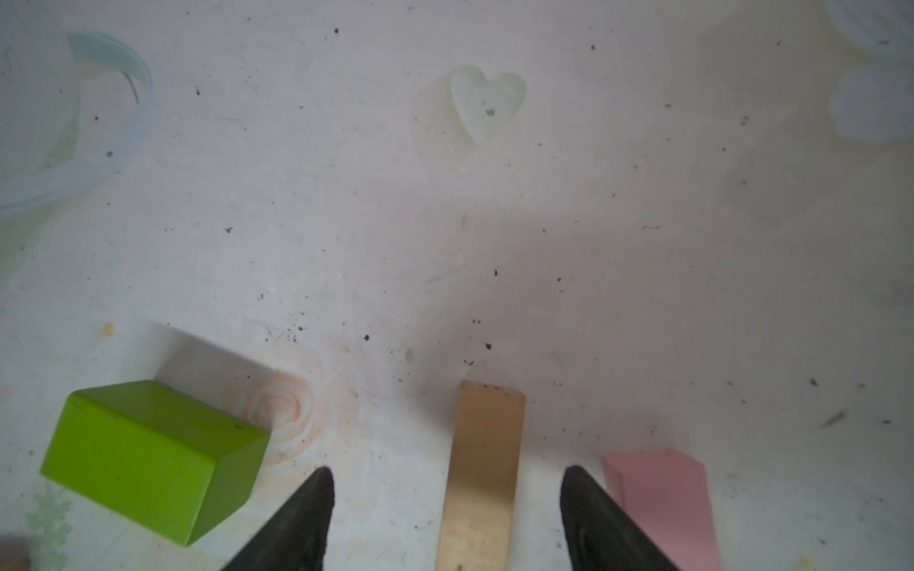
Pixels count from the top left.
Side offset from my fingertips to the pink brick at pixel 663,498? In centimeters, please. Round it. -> It's 8 centimeters to the right.
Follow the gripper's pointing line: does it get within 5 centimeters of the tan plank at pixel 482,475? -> yes
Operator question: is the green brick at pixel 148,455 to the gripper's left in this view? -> yes
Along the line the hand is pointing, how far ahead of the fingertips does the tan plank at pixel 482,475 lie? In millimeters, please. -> Still 15 millimeters.
